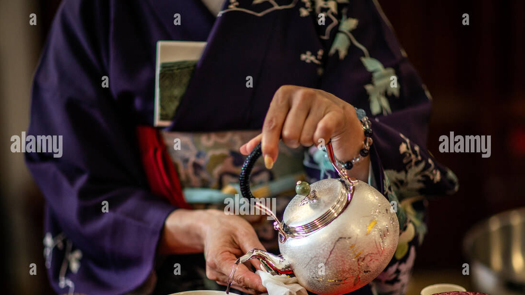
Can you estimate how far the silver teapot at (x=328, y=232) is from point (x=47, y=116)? About 58 centimetres
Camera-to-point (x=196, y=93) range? About 132 centimetres
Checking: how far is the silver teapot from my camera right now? About 97 centimetres
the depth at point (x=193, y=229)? About 127 centimetres
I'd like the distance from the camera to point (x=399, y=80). About 134 centimetres
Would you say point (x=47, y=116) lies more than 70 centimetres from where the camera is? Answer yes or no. Yes
